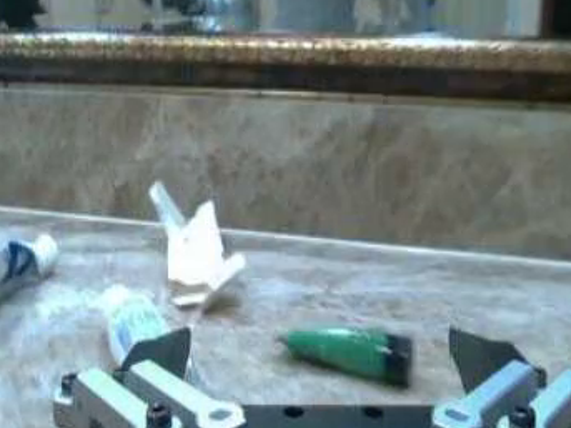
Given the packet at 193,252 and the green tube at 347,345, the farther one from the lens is the packet.
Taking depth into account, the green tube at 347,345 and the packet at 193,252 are 204 mm apart.
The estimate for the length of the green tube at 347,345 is 94 mm.
